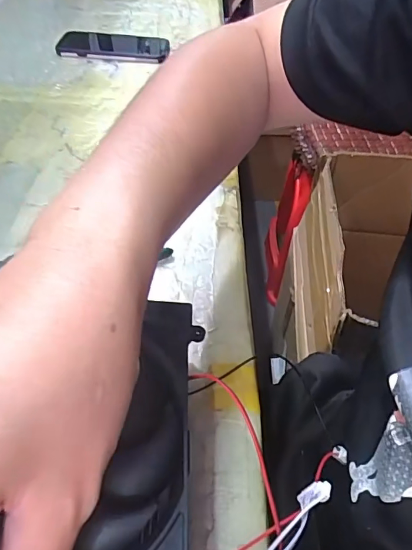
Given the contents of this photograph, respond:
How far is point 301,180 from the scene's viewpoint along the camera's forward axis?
1.114 m

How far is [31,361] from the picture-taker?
11.9cm

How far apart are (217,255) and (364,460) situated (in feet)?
0.637

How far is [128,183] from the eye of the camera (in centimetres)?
16.0

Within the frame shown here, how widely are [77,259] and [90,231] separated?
0.041ft

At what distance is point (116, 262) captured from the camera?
14.3cm

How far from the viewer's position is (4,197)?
1.412 feet

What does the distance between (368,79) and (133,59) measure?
519 millimetres

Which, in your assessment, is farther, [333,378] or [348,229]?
[348,229]

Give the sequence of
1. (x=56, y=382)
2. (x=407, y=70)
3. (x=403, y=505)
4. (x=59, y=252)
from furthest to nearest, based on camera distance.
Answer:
(x=403, y=505)
(x=407, y=70)
(x=59, y=252)
(x=56, y=382)

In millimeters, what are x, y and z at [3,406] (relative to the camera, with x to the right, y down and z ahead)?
(-50, 32, 113)

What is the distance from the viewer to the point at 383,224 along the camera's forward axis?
0.922m

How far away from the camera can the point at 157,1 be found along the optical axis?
88.3 cm

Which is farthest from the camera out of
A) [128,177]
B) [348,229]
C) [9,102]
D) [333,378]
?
[348,229]

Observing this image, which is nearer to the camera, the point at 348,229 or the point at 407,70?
the point at 407,70

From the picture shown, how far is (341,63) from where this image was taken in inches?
9.58

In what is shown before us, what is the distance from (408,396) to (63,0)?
35.74 inches

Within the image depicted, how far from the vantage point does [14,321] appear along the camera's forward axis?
0.124m

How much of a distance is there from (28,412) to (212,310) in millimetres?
234

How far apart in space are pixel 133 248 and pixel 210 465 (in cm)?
17.0

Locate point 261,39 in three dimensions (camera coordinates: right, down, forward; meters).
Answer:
(0.036, -0.150, 0.278)

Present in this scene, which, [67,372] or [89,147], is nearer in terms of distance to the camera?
[67,372]

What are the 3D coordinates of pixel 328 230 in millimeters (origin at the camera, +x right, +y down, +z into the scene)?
(196, -72, 696)
